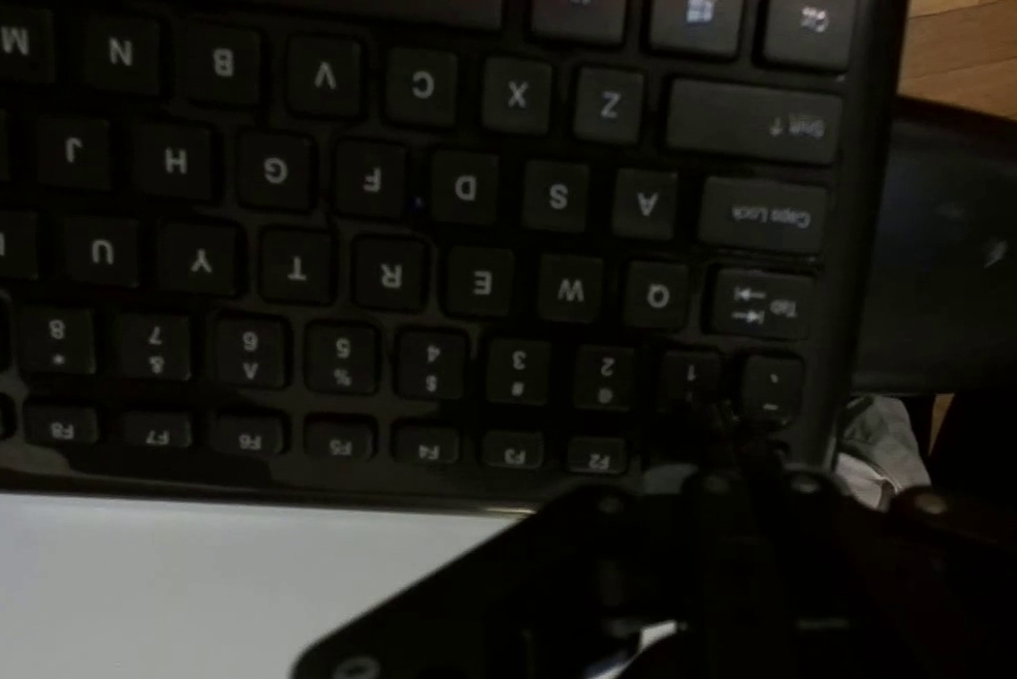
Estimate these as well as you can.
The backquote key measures 1.4 centimeters across.
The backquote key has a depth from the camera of 17.1 centimeters.
